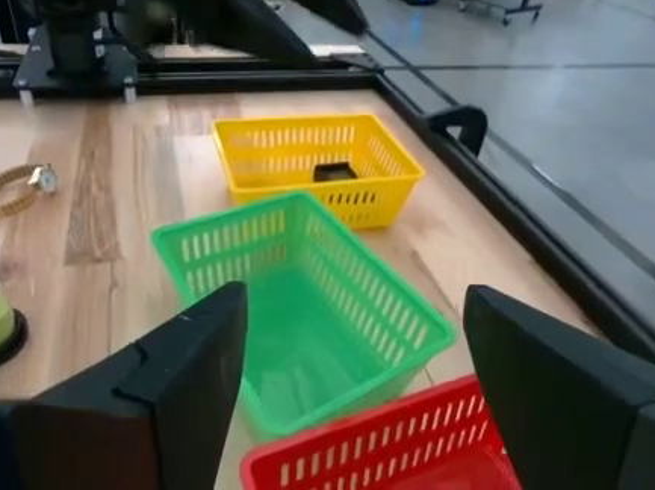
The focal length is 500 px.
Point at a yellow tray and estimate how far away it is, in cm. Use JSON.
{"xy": [271, 148], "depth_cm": 44.6}
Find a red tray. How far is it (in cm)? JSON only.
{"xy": [419, 443], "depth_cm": 23.6}
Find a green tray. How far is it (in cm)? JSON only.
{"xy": [345, 336], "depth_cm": 31.8}
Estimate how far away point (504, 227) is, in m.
0.43
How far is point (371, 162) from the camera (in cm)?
45.4
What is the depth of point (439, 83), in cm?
312.2
